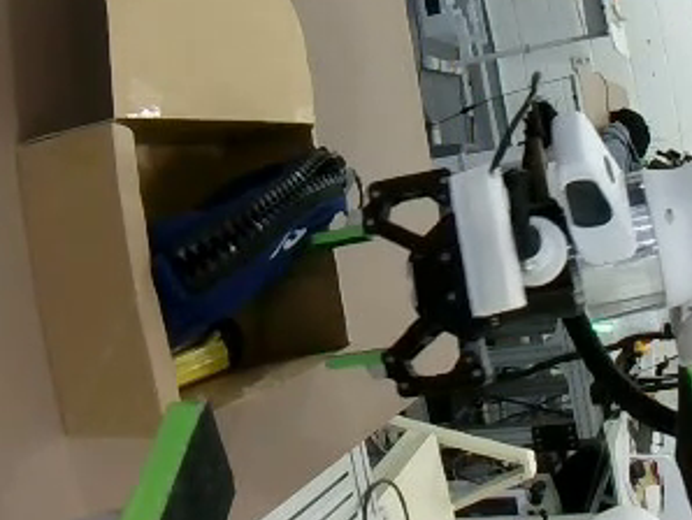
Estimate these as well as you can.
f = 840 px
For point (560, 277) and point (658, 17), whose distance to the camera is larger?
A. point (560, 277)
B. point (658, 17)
B. point (658, 17)
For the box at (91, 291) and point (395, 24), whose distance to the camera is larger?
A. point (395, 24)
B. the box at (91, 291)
A. point (395, 24)
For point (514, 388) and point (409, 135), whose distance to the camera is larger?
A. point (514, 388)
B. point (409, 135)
A. point (514, 388)
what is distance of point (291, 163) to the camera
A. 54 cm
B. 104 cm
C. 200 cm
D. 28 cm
A. 54 cm
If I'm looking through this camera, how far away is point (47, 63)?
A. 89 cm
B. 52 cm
B. 52 cm
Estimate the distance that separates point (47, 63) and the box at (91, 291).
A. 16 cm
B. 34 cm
A. 16 cm
